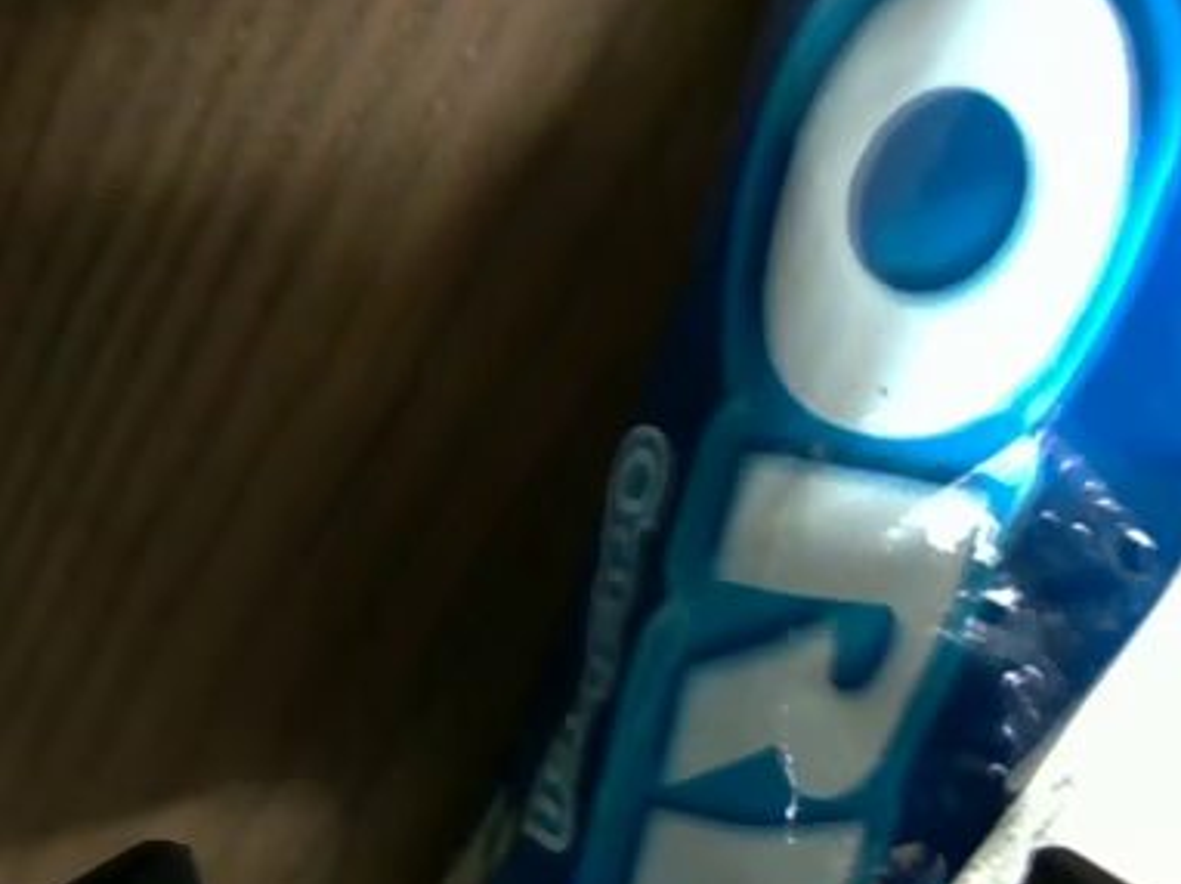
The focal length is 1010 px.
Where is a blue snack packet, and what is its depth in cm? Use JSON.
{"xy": [1080, 183], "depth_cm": 5.1}
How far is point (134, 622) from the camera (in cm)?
10.4
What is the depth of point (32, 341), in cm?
9.6
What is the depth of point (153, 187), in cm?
9.3
